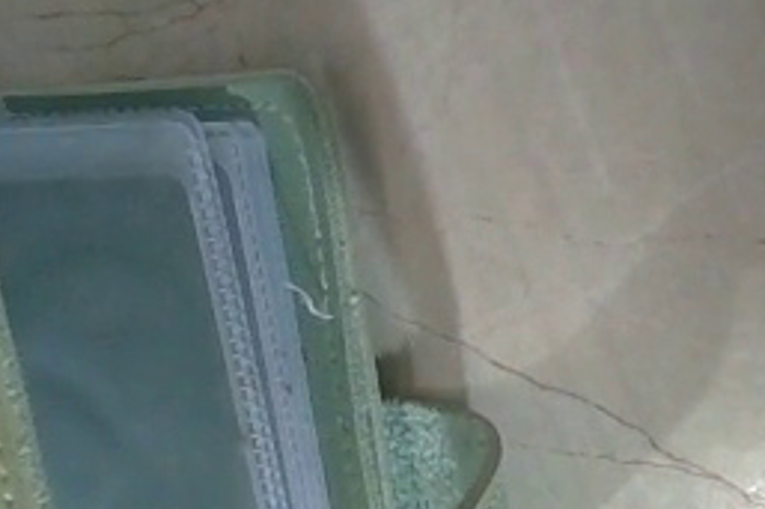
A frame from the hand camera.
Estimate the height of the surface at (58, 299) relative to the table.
~26 mm
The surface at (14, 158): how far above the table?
~26 mm
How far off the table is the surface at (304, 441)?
~20 mm
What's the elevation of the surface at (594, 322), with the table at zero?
~0 mm
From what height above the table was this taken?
~109 mm
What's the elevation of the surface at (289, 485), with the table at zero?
~21 mm
